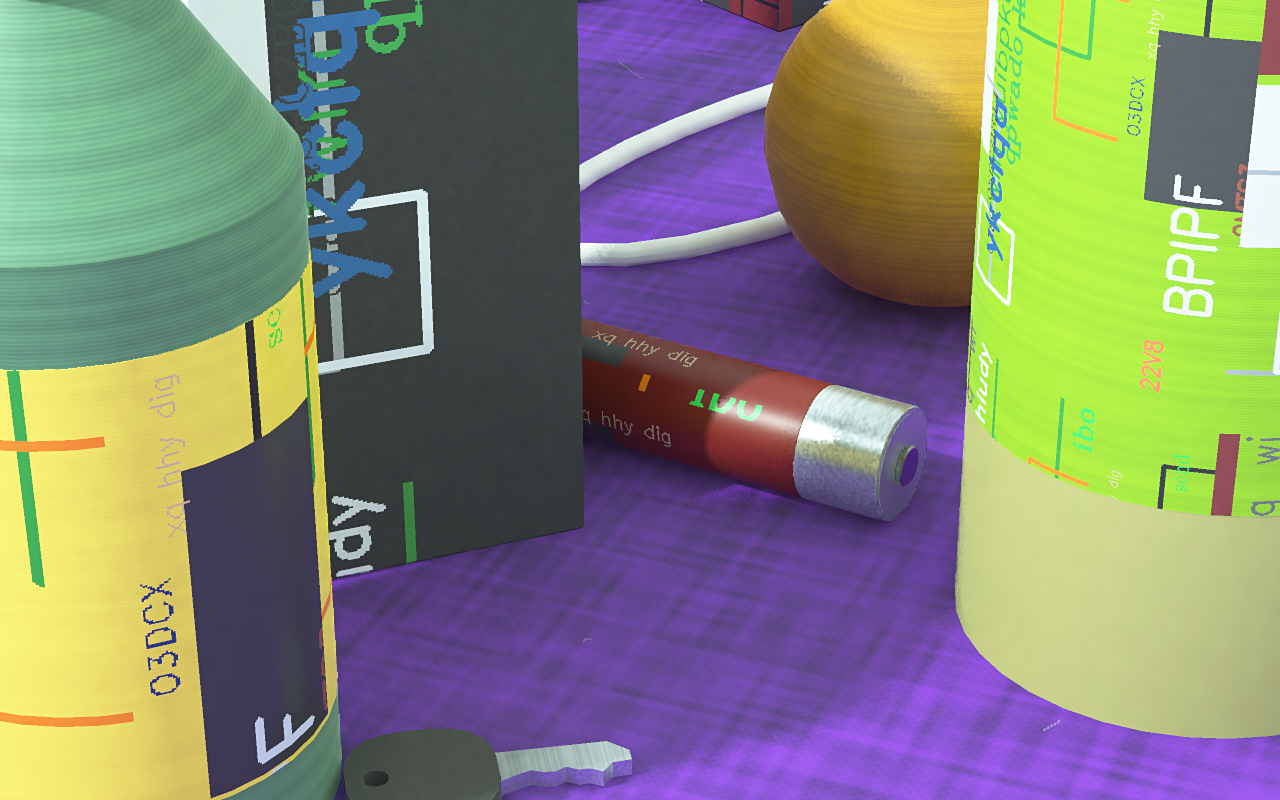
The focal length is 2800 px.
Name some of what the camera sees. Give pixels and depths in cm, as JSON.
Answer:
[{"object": "battery", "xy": [752, 422], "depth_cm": 49.2}]

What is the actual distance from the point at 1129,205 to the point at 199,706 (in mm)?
149

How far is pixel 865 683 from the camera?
448mm

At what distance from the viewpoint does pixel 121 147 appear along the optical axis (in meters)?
0.35

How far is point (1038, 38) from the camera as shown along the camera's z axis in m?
0.40

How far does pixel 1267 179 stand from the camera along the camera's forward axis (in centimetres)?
39.0

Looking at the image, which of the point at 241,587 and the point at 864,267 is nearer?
the point at 241,587

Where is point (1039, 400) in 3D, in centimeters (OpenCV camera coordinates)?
(6.1, 0.0, 42.3)

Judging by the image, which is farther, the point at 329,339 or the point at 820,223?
the point at 820,223

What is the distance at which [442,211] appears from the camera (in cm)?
45.3

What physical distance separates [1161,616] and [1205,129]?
3.15 inches

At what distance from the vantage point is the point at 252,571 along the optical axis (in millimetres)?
384

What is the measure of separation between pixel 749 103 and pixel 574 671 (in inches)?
9.40

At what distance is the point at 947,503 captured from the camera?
0.50 metres

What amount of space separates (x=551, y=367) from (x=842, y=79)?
100 mm

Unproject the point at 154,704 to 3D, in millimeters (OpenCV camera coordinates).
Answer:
(-67, 42, 383)

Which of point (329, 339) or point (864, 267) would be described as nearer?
point (329, 339)

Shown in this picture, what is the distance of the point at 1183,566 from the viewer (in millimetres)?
421
